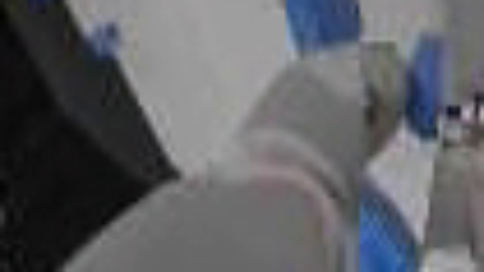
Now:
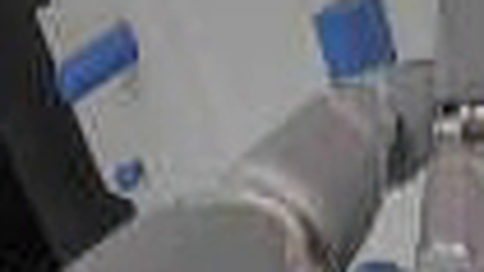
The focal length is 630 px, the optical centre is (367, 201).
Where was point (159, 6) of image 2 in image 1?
out of view
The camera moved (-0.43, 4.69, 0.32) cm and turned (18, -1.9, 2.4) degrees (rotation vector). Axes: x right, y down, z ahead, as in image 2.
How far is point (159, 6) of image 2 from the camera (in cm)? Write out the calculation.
Match in image 1: out of view, so can't triangulate
Estimated depth ≈ 25.1 cm
